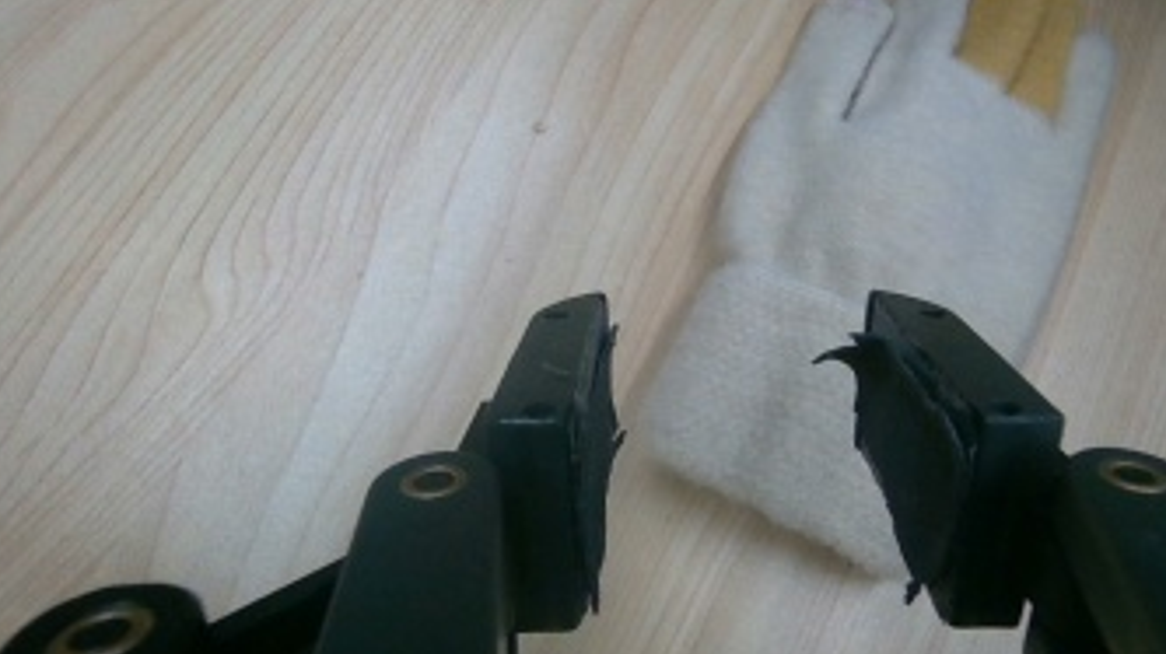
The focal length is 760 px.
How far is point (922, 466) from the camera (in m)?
0.088
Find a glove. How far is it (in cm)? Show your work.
Position in the image: (912, 166)
Endpoints: (733, 171), (1046, 295)
Size in the image = sqrt((1046 - 733)^2 + (295 - 171)^2) = 337 px
Real size: about 8.7 cm
Distance = focal length * real size / size in the image = 760 * 8.7 / 337 = 19.6 cm
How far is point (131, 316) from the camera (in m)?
0.181
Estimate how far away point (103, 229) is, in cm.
18.7
